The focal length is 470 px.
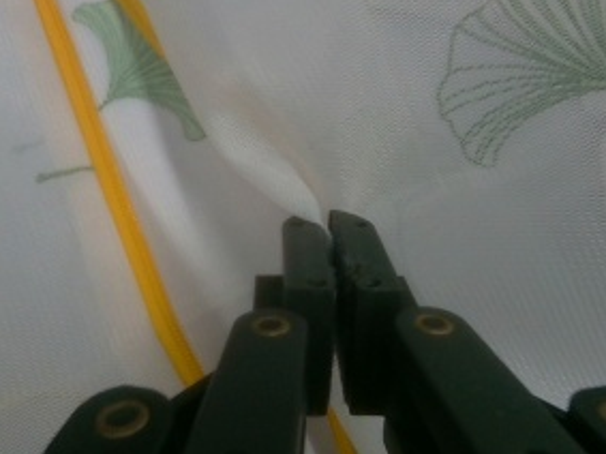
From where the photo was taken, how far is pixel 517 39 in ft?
0.496

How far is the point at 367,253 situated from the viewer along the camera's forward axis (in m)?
0.093

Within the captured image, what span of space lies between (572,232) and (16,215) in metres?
0.160

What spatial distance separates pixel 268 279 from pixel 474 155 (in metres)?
0.089

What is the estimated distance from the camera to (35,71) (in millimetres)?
126

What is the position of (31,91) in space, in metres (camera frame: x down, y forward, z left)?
(-0.038, 0.125, 0.076)

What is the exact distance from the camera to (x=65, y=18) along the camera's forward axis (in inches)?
5.12

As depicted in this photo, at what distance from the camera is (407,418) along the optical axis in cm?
7.1

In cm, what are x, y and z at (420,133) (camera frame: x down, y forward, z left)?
(-2.9, 14.4, -3.6)

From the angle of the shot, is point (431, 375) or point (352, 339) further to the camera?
point (352, 339)

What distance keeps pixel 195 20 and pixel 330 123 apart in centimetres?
5.3

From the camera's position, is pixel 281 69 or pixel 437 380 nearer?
pixel 437 380

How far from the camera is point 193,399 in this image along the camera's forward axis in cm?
6.6

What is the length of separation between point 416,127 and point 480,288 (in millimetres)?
51

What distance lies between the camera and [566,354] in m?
0.124

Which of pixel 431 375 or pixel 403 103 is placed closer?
pixel 431 375

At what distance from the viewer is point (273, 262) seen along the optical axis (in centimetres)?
11.2
